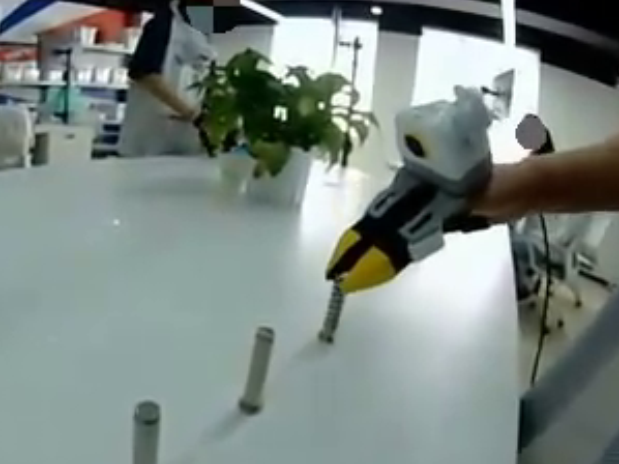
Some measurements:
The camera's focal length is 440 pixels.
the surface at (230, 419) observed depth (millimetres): 256
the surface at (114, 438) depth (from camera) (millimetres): 213
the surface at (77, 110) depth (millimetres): 3705
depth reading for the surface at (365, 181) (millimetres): 1699
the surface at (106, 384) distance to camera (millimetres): 258
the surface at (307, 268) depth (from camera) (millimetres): 573
